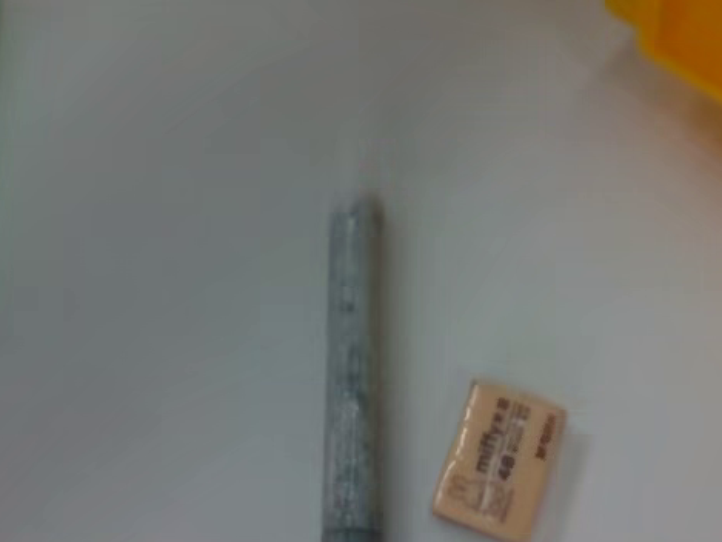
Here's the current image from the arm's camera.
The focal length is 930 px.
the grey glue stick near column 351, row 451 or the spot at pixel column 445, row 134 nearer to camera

the grey glue stick near column 351, row 451

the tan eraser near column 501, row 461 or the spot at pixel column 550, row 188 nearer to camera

the tan eraser near column 501, row 461

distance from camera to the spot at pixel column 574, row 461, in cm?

21.3 cm

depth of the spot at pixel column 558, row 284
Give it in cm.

22.9 cm

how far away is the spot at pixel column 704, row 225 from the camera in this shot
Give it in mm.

230 mm

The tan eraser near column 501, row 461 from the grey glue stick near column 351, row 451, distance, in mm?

34 mm

